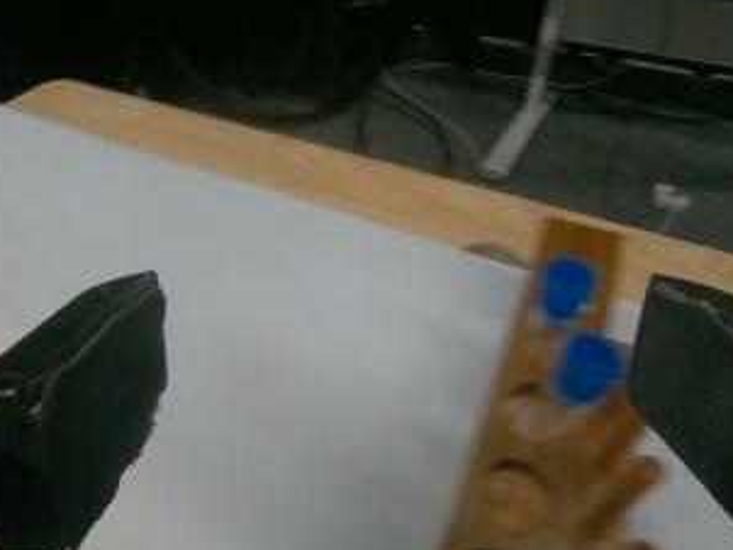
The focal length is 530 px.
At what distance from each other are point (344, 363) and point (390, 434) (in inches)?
1.92

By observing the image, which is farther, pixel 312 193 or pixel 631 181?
pixel 631 181

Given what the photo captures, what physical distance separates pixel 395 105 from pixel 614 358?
170.6 cm

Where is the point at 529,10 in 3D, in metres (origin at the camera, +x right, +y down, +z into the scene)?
(0.578, -0.941, 1.890)

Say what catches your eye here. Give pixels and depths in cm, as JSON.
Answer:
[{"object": "blue caps", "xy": [566, 283], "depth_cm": 16.7}]

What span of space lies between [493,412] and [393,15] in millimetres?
1938

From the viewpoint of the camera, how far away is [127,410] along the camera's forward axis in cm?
7.5

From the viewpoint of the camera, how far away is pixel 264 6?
1.40 meters

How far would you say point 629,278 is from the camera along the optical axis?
14.36 inches

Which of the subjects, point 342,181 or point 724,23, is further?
point 724,23

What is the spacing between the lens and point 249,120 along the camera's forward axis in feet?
5.13

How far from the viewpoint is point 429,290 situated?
1.096ft

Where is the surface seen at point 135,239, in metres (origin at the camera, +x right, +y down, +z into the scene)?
(-0.166, -0.025, 0.371)

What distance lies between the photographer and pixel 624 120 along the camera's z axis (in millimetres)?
1635

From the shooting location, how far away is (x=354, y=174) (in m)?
0.46

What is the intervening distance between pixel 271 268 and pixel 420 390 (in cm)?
13.0

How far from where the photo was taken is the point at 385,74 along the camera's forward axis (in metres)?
1.90

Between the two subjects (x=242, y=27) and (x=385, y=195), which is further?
(x=242, y=27)
